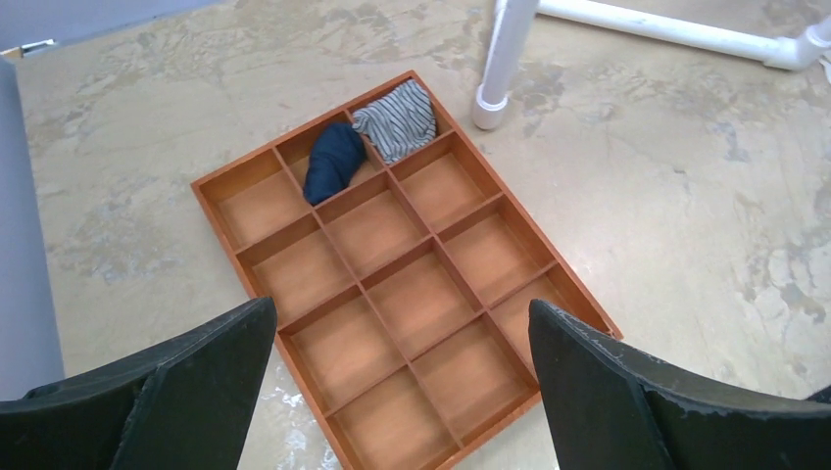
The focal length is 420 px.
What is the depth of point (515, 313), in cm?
42.7
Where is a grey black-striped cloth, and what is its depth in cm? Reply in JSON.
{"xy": [396, 119], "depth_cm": 44.2}
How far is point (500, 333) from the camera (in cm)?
39.5
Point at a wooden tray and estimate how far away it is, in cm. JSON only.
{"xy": [402, 271], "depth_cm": 43.8}
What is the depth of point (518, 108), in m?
0.508
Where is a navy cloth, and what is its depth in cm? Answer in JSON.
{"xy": [338, 152], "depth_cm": 43.1}
